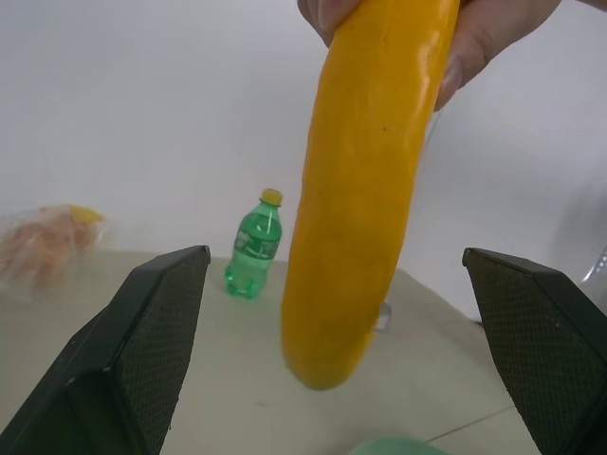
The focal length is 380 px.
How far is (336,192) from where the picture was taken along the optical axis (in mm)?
93

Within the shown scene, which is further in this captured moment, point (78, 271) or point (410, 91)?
point (78, 271)

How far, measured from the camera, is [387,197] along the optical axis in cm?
9.3

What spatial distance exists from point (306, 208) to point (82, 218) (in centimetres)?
51.4

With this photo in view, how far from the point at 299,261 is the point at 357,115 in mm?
40

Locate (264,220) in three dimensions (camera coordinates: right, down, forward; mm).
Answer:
(-59, -12, 561)

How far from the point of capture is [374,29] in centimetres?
8.9

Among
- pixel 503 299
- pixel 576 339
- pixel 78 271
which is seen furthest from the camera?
pixel 78 271

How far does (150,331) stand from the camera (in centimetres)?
6.6

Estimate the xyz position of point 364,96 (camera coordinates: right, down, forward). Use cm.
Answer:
(1.5, -3.3, 9.2)

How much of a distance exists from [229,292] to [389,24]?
1.774ft

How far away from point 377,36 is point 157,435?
0.099m

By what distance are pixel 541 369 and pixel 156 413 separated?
73 millimetres

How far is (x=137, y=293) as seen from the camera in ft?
0.227

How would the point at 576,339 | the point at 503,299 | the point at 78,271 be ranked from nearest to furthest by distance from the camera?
the point at 576,339 → the point at 503,299 → the point at 78,271

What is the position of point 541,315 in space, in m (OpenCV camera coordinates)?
(0.046, 0.017, 0.071)

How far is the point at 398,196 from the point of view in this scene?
93 millimetres

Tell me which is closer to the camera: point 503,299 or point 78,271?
point 503,299

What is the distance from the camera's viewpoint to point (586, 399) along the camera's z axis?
0.198 feet

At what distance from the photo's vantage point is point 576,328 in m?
0.063

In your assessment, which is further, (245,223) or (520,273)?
(245,223)

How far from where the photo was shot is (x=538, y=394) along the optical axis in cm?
7.2
